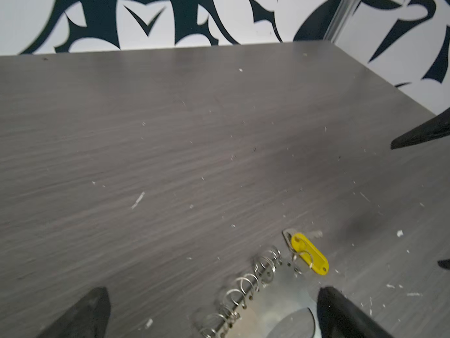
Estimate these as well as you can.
| the yellow tag left-right relation to gripper | Right |
| fingers to the yellow tag forward along the gripper's pointing direction | 12.7 centimetres |
